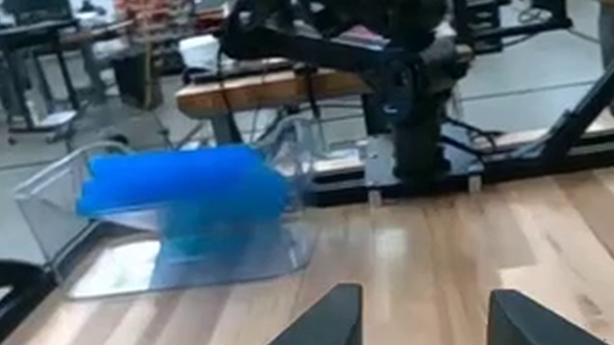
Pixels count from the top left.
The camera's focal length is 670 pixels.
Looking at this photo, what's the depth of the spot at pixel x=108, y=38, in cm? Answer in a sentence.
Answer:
Measured from the camera, the spot at pixel x=108, y=38 is 555.9 cm away.
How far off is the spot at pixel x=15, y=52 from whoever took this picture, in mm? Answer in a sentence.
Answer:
The depth of the spot at pixel x=15, y=52 is 5483 mm.
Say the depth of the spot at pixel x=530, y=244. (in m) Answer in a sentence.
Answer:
The range from the camera to the spot at pixel x=530, y=244 is 0.554 m.
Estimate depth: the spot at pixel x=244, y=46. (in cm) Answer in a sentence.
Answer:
In this image, the depth of the spot at pixel x=244, y=46 is roughly 83.8 cm.
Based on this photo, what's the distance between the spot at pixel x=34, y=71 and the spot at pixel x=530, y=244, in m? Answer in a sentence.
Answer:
The spot at pixel x=34, y=71 and the spot at pixel x=530, y=244 sit about 5.566 m from each other.
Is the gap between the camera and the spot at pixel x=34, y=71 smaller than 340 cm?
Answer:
no
